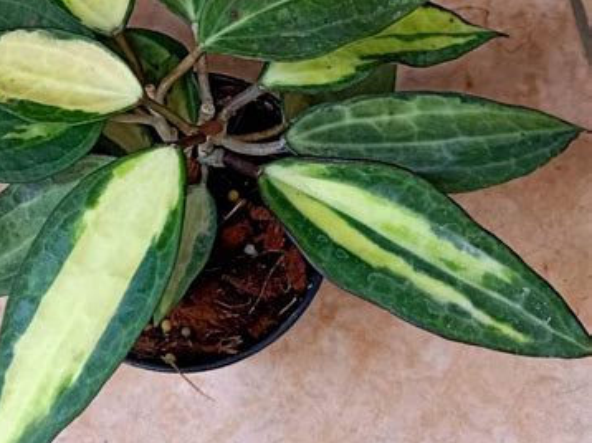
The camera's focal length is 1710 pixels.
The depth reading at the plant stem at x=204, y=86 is 603 mm.
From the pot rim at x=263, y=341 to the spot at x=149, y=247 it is 131 mm.
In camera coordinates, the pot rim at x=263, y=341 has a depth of 664 mm.
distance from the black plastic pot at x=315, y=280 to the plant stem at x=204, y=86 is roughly 108 mm
